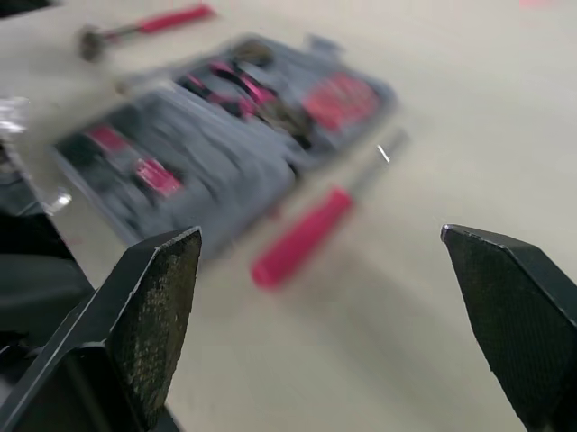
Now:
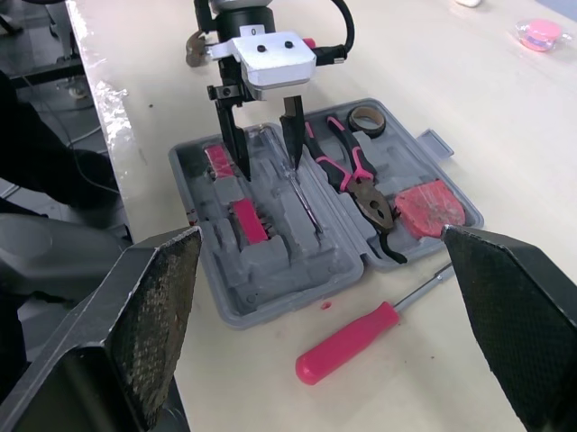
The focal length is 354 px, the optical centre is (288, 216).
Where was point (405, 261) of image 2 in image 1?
[333, 150]
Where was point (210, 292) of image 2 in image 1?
hidden
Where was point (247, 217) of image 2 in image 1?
[153, 173]
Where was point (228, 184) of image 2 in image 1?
[124, 155]
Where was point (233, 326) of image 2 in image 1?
hidden
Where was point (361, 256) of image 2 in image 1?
[288, 163]
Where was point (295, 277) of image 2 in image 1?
[224, 210]
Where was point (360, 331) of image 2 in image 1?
[310, 230]
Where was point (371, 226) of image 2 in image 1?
[288, 136]
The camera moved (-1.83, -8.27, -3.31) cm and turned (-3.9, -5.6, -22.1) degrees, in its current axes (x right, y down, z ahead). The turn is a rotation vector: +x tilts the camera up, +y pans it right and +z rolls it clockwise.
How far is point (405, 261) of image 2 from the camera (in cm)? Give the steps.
Same point in image 1: (333, 150)
Lens distortion: small
With the camera's turn undone = (333, 150) rotated by (3.9, 5.6, 22.1) degrees = (396, 153)
Shift in y = 153 − 261 = -108 px
Pixels from centre = 153 − 216 = -63 px
Depth = (focal length × move down − pixels from centre × move ahead) / shift = (354 × (-8.27) − (-63) × (-3.31)) / (-108) = (-2927.58 − 208.53) / (-108) = -3136.11 / (-108) = 29.0 cm
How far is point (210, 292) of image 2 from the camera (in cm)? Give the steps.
Same point in image 1: hidden, so can't triangulate
Depth by eye ≈ 28.1 cm
